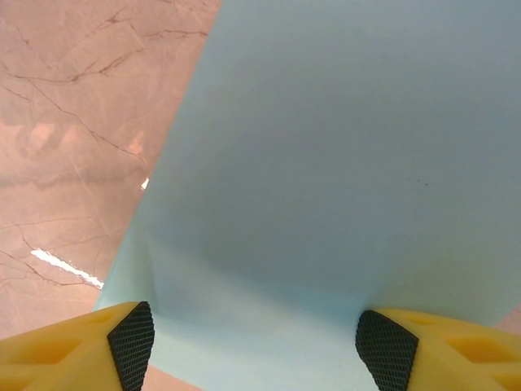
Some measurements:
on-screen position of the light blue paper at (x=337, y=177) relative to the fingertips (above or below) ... above
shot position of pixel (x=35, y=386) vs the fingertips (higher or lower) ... lower
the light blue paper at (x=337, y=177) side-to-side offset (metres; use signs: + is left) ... -0.016
